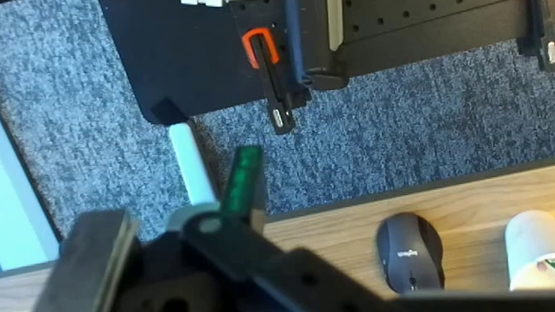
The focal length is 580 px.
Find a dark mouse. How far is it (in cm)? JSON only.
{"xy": [409, 246], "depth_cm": 61.1}
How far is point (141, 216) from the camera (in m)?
1.617
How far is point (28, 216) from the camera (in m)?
1.624
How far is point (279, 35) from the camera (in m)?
0.578
